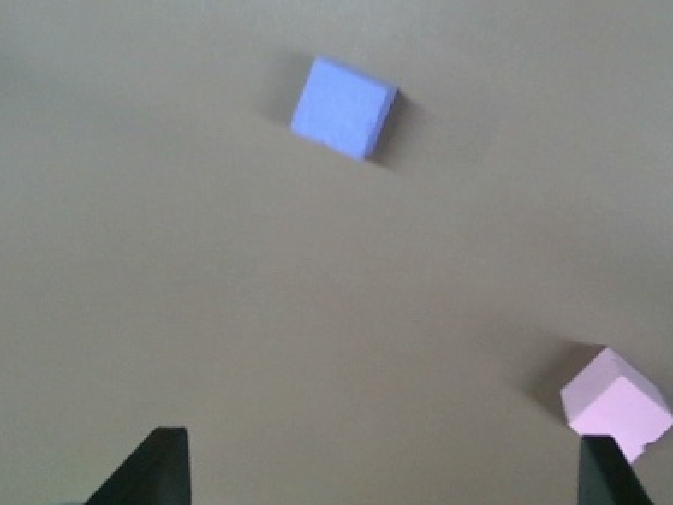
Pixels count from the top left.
Q1. Can you tell me which is farther away, the surface at (x=569, y=5) or the surface at (x=115, y=127)?
A1. surface at (x=115, y=127)

Q2. how far away is the surface at (x=605, y=118) from the camera in this shot
In metres, please. Number only.
A2. 0.512

Q3. Has the surface at (x=178, y=189) got more than 1 meter of space between it and the camera?
A3. No.

Q4. How much distance separates the camera from the surface at (x=482, y=197)? In metres, please. Number only.
A4. 0.550

Q5. Find the real distance, not the image one, between the surface at (x=605, y=118) and the surface at (x=43, y=245). In metres, please. Number only.
A5. 0.513

Q6. The surface at (x=586, y=461) vs the surface at (x=43, y=245), which is nearer the lens?
A6. surface at (x=586, y=461)

Q7. What's the length of the vector from the surface at (x=569, y=5) to the surface at (x=482, y=197)? In metres, please. Number only.
A7. 0.170

